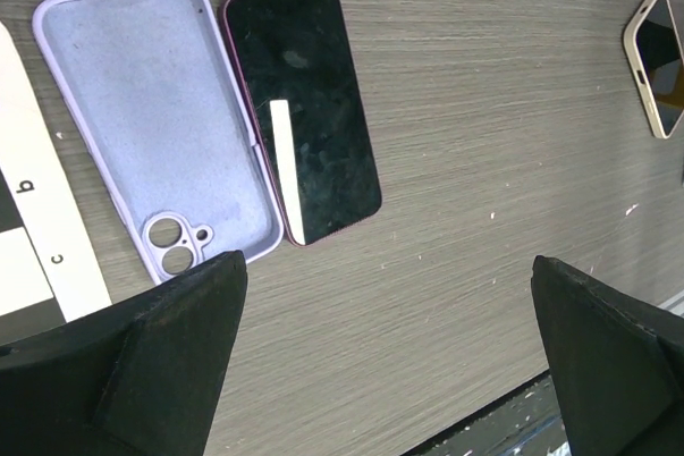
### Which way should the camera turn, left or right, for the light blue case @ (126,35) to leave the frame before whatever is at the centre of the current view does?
right

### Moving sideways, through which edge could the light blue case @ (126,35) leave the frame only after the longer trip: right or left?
right

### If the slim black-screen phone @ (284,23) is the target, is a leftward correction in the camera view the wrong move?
no

